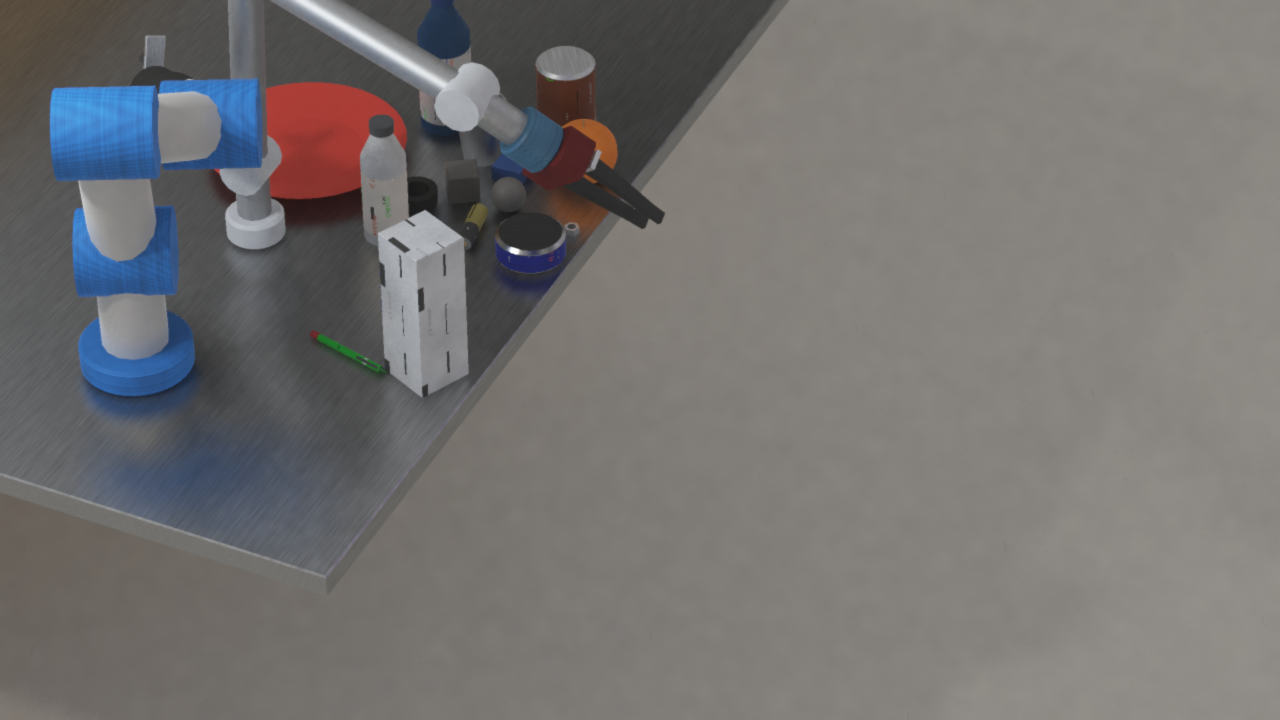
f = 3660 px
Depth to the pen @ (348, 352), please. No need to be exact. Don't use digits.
four hundred twenty-four centimetres
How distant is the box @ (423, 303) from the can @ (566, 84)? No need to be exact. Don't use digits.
fifty-one centimetres
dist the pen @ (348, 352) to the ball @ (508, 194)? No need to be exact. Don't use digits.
thirty-three centimetres
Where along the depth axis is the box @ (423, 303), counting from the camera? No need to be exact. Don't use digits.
four hundred eleven centimetres
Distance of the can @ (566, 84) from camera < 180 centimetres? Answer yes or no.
no
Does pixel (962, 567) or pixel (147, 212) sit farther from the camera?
pixel (962, 567)
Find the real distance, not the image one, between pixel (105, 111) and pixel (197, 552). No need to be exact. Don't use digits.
forty-nine centimetres
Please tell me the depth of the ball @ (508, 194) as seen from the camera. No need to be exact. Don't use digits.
four hundred forty-four centimetres
